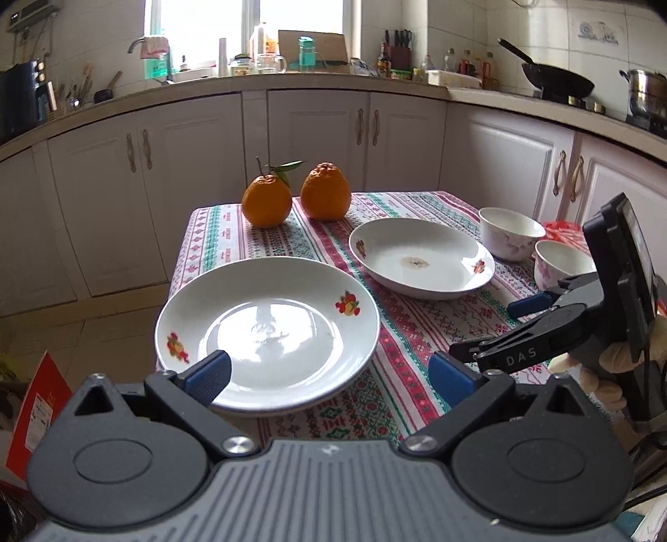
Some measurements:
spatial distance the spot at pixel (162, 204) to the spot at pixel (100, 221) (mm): 264
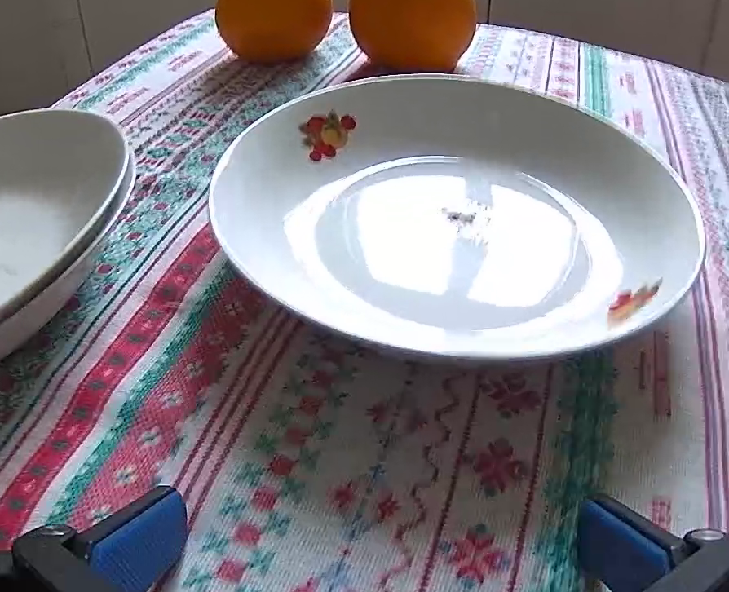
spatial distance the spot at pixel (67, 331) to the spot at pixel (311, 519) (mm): 119
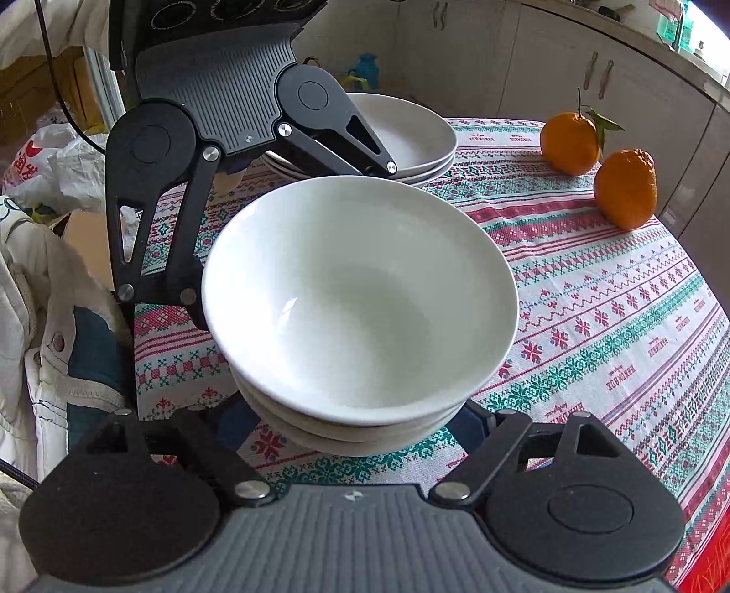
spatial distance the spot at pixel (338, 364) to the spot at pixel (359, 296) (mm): 33
